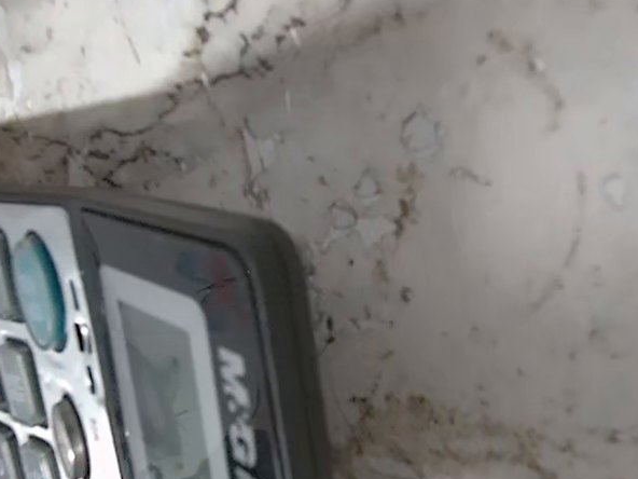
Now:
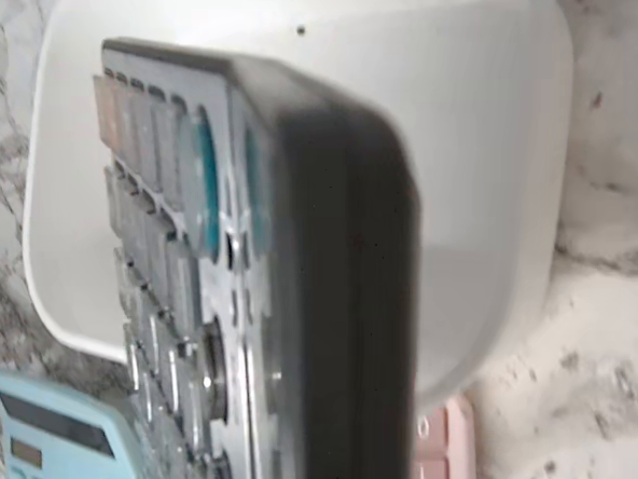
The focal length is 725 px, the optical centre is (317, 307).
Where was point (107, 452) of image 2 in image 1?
out of view
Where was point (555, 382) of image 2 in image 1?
out of view
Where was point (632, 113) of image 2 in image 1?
out of view
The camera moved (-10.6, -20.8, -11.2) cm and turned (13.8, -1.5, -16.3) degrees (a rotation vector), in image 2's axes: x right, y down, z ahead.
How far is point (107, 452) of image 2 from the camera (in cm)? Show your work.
In image 1: out of view, so can't triangulate
Estimated depth ≈ 35.3 cm
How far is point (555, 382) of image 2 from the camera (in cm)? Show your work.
In image 1: out of view, so can't triangulate
Estimated depth ≈ 25.8 cm
